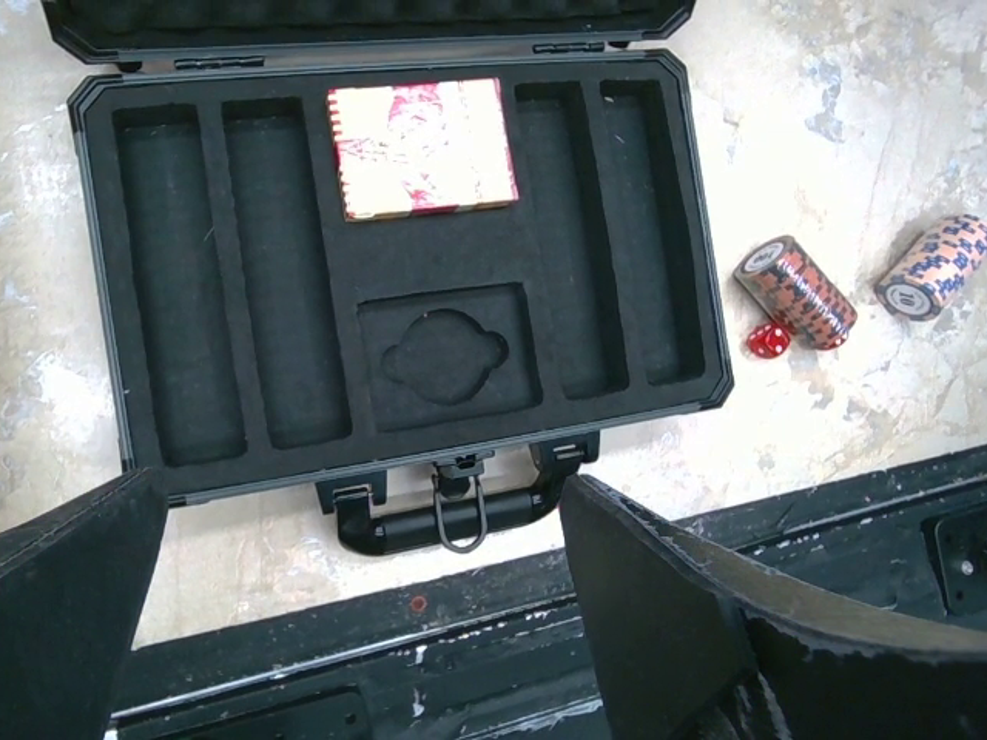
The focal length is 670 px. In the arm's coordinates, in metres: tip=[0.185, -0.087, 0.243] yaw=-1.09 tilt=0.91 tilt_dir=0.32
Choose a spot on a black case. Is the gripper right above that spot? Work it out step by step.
Black case: at (262, 293)
Where the gripper would land: (304, 443)
Offset right in the image ≈ -0.021 m
Offset up in the image ≈ 0.078 m
Image right, in the arm's axes = (cos(yaw), sin(yaw)) = (cos(-1.09), sin(-1.09)) = (0.462, -0.887)
Image up, in the arm's axes = (-sin(yaw), cos(yaw)) = (0.887, 0.462)
Move = offset right * image right + offset up * image up = -0.021 * (0.462, -0.887) + 0.078 * (0.887, 0.462) = (0.059, 0.055) m
New position = tip + move = (0.185, -0.087) + (0.059, 0.055) = (0.244, -0.032) m
Length of the move = sqrt(0.059^2 + 0.055^2) = 0.081 m
Lined up (within 0.02 m)? 0.081 >= 0.02, so no
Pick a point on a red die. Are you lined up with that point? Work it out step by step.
Red die: at (770, 339)
Where the gripper would land: (304, 443)
Offset right in the image ≈ 0.305 m
Offset up in the image ≈ 0.064 m
Image right, in the arm's axes = (cos(yaw), sin(yaw)) = (cos(-1.09), sin(-1.09)) = (0.462, -0.887)
Image up, in the arm's axes = (-sin(yaw), cos(yaw)) = (0.887, 0.462)
Move = offset right * image right + offset up * image up = 0.305 * (0.462, -0.887) + 0.064 * (0.887, 0.462) = (0.198, -0.241) m
New position = tip + move = (0.185, -0.087) + (0.198, -0.241) = (0.383, -0.328) m
Length of the move = sqrt(0.198^2 + (-0.241)^2) = 0.312 m
Lined up (within 0.02 m)? 0.312 >= 0.02, so no
